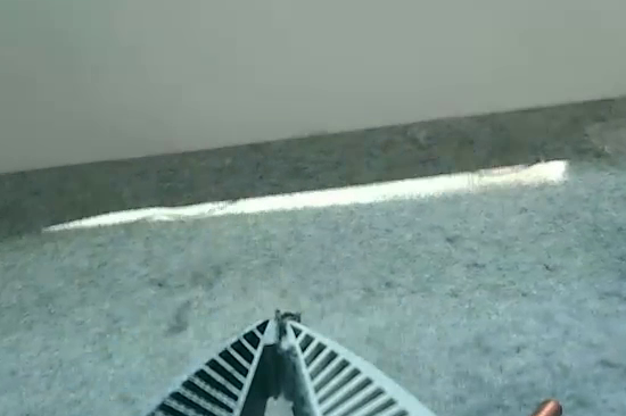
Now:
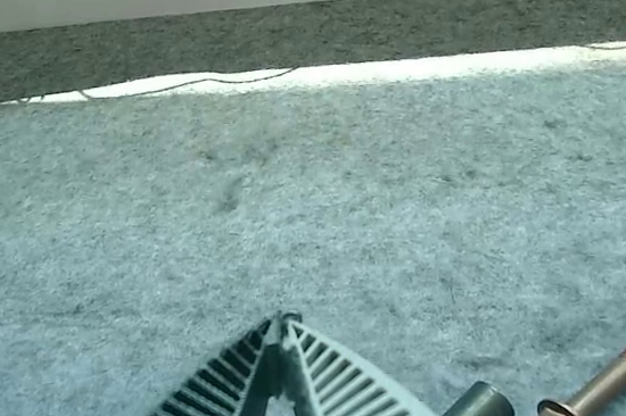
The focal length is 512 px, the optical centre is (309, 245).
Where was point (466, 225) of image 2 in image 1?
[386, 329]
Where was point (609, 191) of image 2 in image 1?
[500, 292]
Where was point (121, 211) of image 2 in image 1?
[78, 340]
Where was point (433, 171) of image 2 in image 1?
[356, 284]
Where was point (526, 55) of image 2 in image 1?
[427, 182]
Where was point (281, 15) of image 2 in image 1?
[223, 156]
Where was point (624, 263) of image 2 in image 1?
[516, 352]
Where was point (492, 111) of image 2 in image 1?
[403, 231]
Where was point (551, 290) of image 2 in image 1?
[459, 380]
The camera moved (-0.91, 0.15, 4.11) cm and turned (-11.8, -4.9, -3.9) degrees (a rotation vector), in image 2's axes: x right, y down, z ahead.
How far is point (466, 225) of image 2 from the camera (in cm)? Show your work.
Match in image 1: (386, 329)
Lens distortion: small
Corrected for the turn = (386, 329) rotated by (11.8, 4.9, 3.9) degrees = (428, 230)
Disparity in x = 428 - 466 = -38 px
Pixels from centre = 428 - 309 = 119 px
Depth = (focal length × move right - pixels from centre × move ahead) / disparity = (512 × (-0.91) - 119 × 4.11) / (-38) = (-465.92 - 489.09) / (-38) = -955.01 / (-38) = 25.1 cm
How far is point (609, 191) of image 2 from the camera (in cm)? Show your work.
Match in image 1: (500, 292)
Lens distortion: small
Corrected for the turn = (500, 292) rotated by (11.8, 4.9, 3.9) degrees = (551, 201)
Disparity in x = 551 - 609 = -58 px
Pixels from centre = 551 - 309 = 242 px
Depth = (focal length × move right - pixels from centre × move ahead) / disparity = (512 × (-0.91) - 242 × 4.11) / (-58) = (-465.92 - 994.62) / (-58) = -1460.54 / (-58) = 25.2 cm
